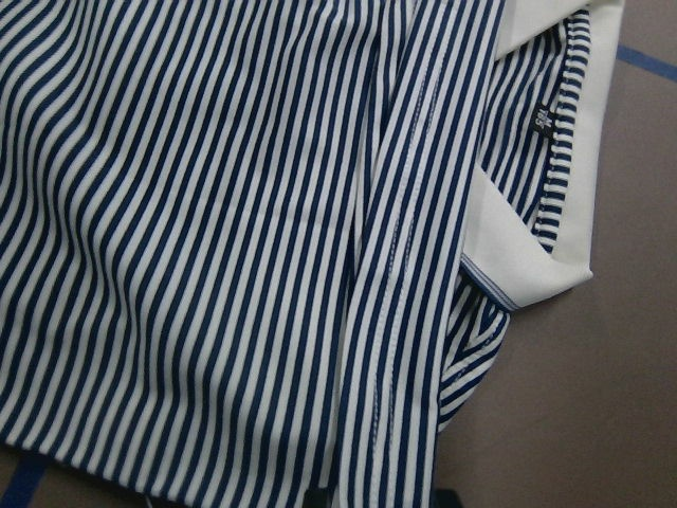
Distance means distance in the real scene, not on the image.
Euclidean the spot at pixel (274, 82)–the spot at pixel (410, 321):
12.2 centimeters
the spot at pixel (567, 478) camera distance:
20.8 centimeters
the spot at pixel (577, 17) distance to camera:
25.4 centimeters
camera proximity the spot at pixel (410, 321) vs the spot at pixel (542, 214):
The spot at pixel (410, 321)
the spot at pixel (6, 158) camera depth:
19.8 centimeters
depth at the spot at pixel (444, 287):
19.7 centimeters
